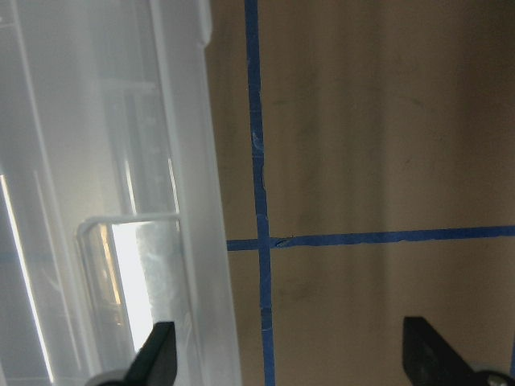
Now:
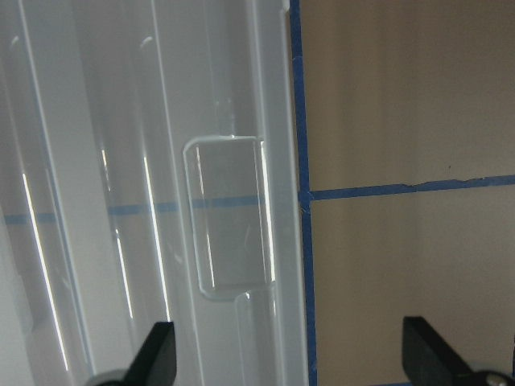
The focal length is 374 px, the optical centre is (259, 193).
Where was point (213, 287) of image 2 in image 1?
hidden
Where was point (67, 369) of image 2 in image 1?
out of view
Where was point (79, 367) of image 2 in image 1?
out of view
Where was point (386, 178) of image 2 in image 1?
out of view
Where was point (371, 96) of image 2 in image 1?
out of view
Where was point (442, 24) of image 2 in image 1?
out of view
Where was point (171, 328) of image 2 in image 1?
on the gripper
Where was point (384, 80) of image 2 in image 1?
out of view
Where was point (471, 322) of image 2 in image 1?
out of view
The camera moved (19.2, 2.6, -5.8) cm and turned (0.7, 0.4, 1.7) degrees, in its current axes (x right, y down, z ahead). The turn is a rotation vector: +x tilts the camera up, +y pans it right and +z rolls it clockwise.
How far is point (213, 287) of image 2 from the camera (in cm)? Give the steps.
Match in image 1: hidden, so can't triangulate
Depth by eye ≈ 40.6 cm
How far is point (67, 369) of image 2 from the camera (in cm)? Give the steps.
Match in image 1: out of view, so can't triangulate
Depth by eye ≈ 42.3 cm
